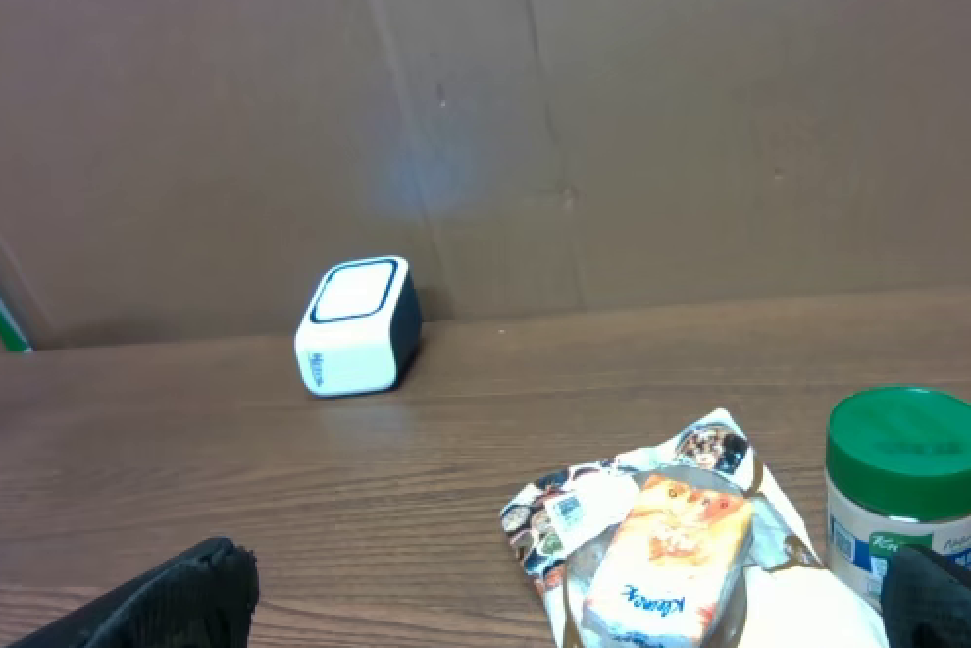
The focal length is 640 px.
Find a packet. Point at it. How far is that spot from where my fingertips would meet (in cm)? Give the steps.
Where the fingertips would meet: at (579, 575), depth ≈ 9.5 cm
Packet: at (715, 615), depth ≈ 24.0 cm
Ahead = object depth - fingertip depth = 24.0 - 9.5 = 14.5 cm
Right of the fingertips ≈ 5.1 cm
Down from the fingertips ≈ 6.9 cm
Straight-line distance = sqrt(ahead^2 + right^2 + down^2) = sqrt(14.5^2 + 5.1^2 + 6.9^2) = 16.8 cm
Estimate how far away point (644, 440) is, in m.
0.433
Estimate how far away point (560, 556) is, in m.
0.316
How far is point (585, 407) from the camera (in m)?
0.483
